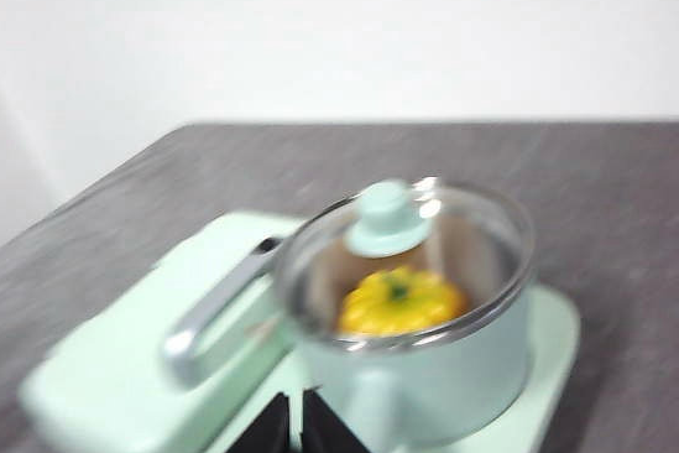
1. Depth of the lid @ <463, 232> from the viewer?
366 mm
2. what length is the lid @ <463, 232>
152 mm
